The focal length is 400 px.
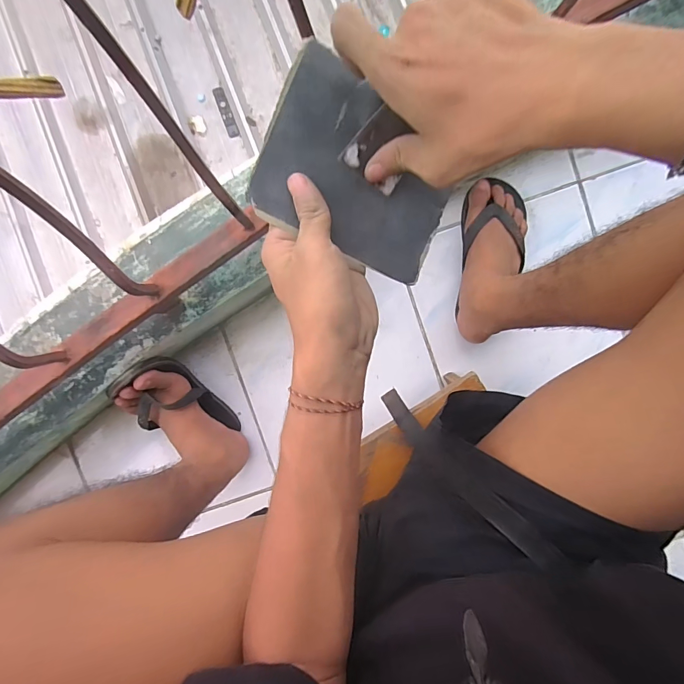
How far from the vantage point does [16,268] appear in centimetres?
156.8

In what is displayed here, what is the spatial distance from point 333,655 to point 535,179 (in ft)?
2.132

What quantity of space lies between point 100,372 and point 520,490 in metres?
0.502

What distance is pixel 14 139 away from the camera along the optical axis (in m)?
1.498

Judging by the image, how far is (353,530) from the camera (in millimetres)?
278

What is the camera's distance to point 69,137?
151.8 centimetres

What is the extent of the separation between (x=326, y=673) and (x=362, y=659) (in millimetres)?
46

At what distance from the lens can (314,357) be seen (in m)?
0.242

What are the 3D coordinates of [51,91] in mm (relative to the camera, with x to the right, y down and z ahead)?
(-214, -185, 294)

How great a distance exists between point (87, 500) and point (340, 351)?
24.6 cm

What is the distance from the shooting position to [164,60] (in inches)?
59.46

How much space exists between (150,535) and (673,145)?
43.2 cm

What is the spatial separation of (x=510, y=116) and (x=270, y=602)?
1.046 feet

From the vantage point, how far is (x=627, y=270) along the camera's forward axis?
30.2cm

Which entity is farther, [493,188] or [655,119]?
[493,188]

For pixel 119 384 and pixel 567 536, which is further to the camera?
pixel 119 384

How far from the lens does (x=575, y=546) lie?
327mm

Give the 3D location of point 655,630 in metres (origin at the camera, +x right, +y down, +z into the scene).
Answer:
(0.158, 0.146, 0.201)

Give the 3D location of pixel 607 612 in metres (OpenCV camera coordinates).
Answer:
(0.147, 0.149, 0.220)

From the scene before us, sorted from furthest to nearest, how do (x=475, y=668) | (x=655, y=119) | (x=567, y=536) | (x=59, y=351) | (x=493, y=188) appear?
(x=493, y=188) > (x=59, y=351) > (x=567, y=536) > (x=475, y=668) > (x=655, y=119)

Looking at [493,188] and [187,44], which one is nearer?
[493,188]

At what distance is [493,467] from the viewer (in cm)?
36.9

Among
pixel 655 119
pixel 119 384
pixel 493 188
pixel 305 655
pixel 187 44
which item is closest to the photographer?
pixel 655 119
